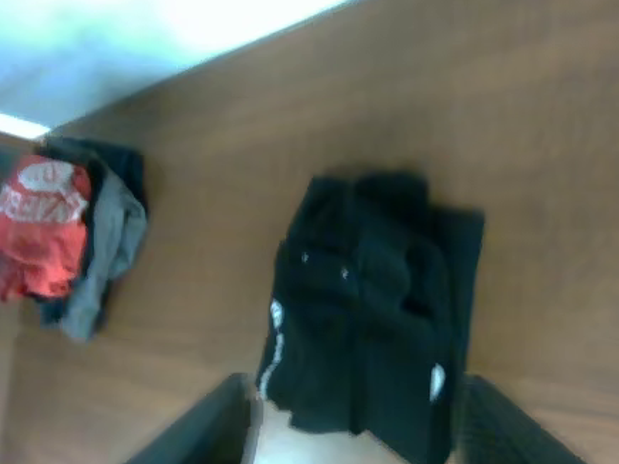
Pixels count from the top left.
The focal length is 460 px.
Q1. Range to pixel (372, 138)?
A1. approximately 18.4 inches

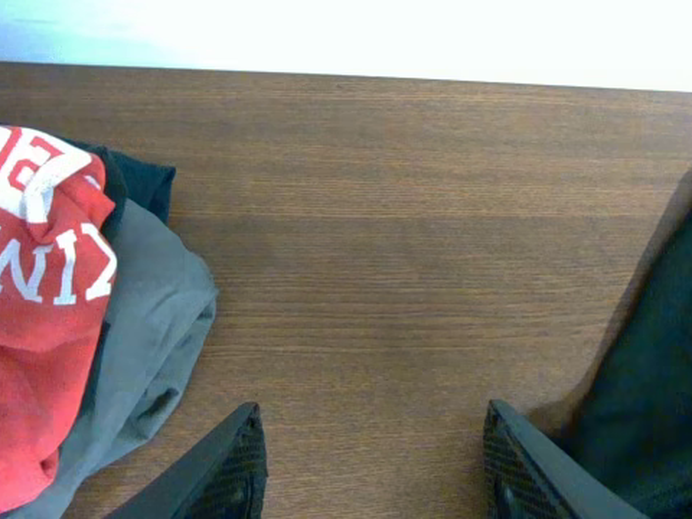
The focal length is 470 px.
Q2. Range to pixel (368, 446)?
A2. approximately 11.3 inches

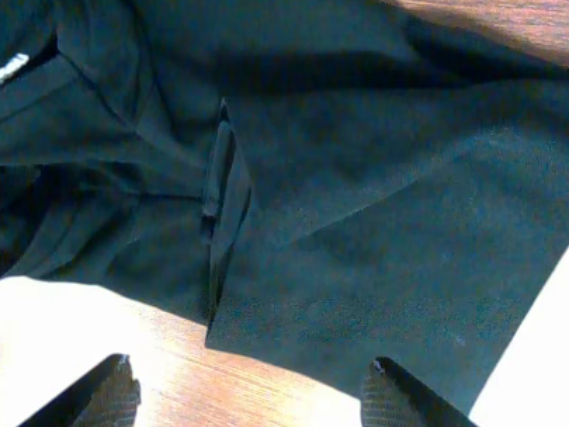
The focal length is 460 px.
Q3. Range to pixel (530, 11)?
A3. approximately 8.3 inches

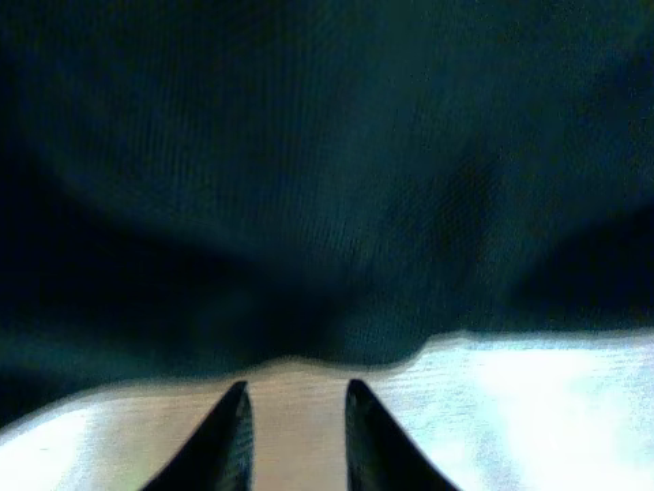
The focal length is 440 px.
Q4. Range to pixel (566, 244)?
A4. approximately 5.1 inches

